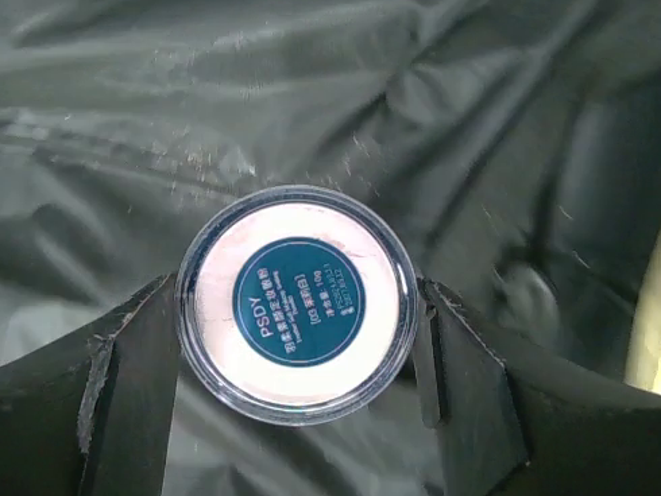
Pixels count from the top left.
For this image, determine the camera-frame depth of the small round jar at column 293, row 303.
13.2 centimetres
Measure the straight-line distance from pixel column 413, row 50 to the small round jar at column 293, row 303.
12.6 centimetres
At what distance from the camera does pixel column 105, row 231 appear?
24.8 centimetres
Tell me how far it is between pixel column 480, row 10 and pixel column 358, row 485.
21.8 centimetres
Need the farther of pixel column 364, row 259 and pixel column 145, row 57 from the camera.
pixel column 145, row 57
